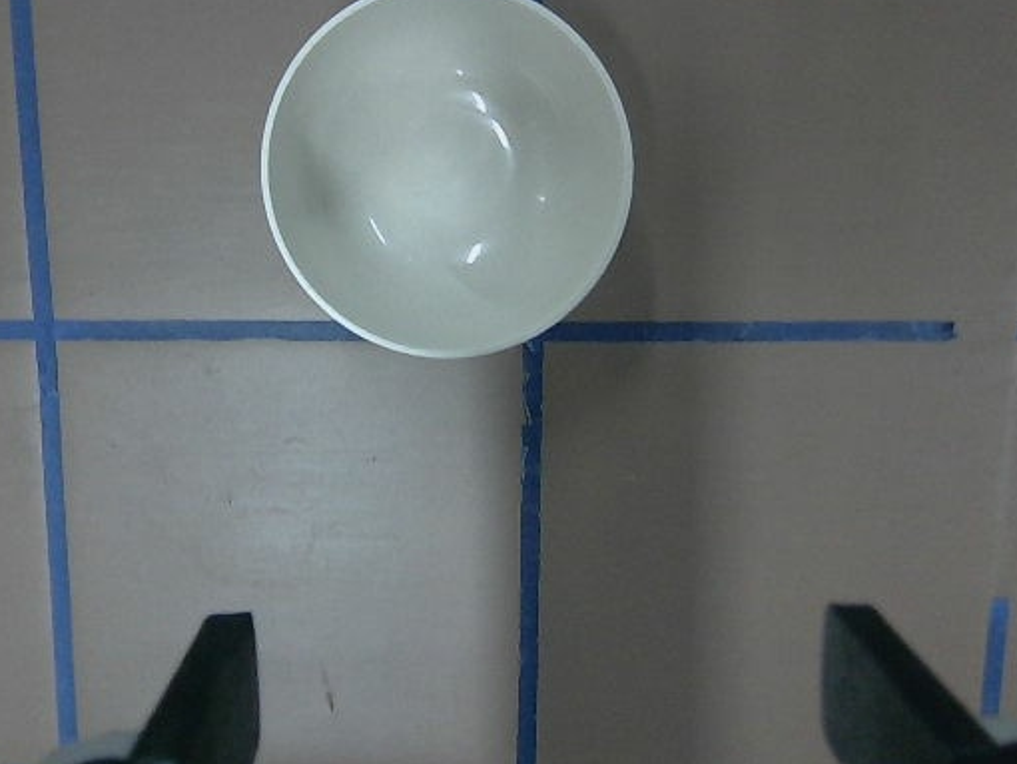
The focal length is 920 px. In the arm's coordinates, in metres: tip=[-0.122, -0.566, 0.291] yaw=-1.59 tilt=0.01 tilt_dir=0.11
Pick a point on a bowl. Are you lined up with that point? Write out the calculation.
Bowl: pixel (449, 158)
Spot straight below the gripper: (492, 351)
Gap right in the image ≈ -0.019 m
Gap up in the image ≈ 0.095 m
Image right, in the arm's axes = (cos(yaw), sin(yaw)) = (cos(-1.59), sin(-1.59)) = (-0.019, -1.000)
Image up, in the arm's axes = (-sin(yaw), cos(yaw)) = (1.000, -0.019)
Move = gap right × image right + gap up × image up = -0.019 × (-0.019, -1.000) + 0.095 × (1.000, -0.019) = (0.095, 0.017) m
Goal = tip + move = (-0.122, -0.566) + (0.095, 0.017) = (-0.027, -0.549) m
Distance to move = √(0.095² + 0.017²) = 0.097 m
Lined up (within 0.02 m)? 0.097 ≥ 0.02, so no
